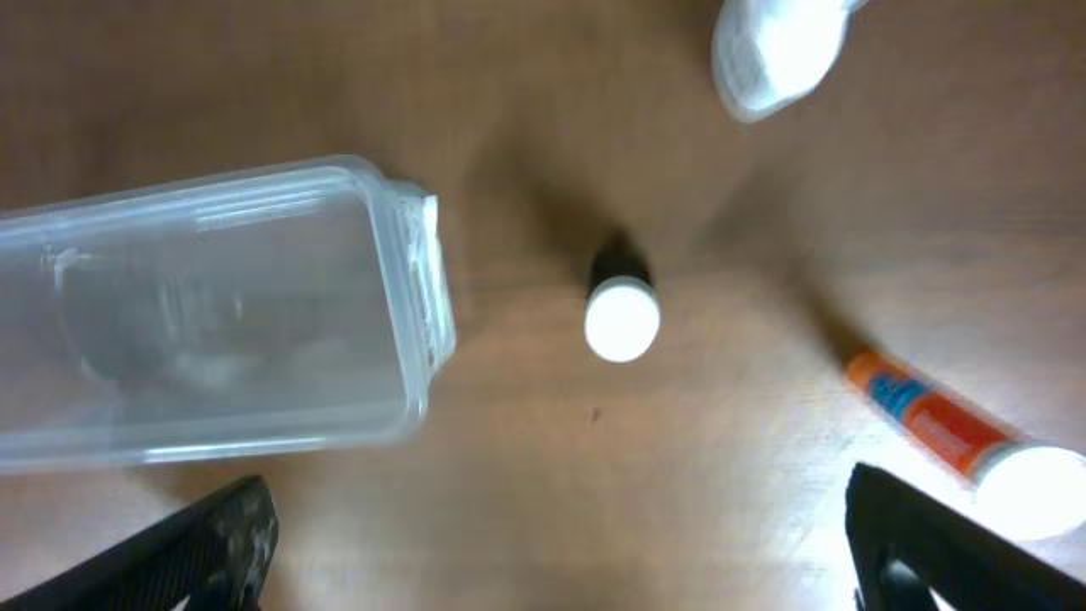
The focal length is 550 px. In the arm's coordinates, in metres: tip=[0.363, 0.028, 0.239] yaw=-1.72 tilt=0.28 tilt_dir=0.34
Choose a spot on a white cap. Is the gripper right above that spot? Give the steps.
White cap: at (623, 308)
Going straight down, the gripper lands at: (584, 327)
Error right in the image ≈ 0.016 m
Error up in the image ≈ 0.009 m
Image right, in the arm's axes = (cos(yaw), sin(yaw)) = (cos(-1.72), sin(-1.72)) = (-0.149, -0.989)
Image up, in the arm's axes = (-sin(yaw), cos(yaw)) = (0.989, -0.149)
Move = error right × image right + error up × image up = 0.016 × (-0.149, -0.989) + 0.009 × (0.989, -0.149) = (0.007, -0.017) m
New position = tip + move = (0.363, 0.028) + (0.007, -0.017) = (0.370, 0.011) m
Distance to move = √(0.007² + (-0.017)²) = 0.018 m
Lined up (within 0.02 m)? 0.018 < 0.02, so yes
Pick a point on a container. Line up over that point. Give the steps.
Container: at (228, 328)
Going straight down, the gripper lands at: (584, 327)
Error right in the image ≈ -0.253 m
Error up in the image ≈ -0.034 m
Image right, in the arm's axes = (cos(yaw), sin(yaw)) = (cos(-1.72), sin(-1.72)) = (-0.149, -0.989)
Image up, in the arm's axes = (-sin(yaw), cos(yaw)) = (0.989, -0.149)
Move = error right × image right + error up × image up = -0.253 × (-0.149, -0.989) + (-0.034) × (0.989, -0.149) = (0.004, 0.255) m
New position = tip + move = (0.363, 0.028) + (0.004, 0.255) = (0.367, 0.283) m
Distance to move = √(0.004² + 0.255²) = 0.255 m
Lined up to begin with (within 0.02 m)? 0.255 ≥ 0.02, so no
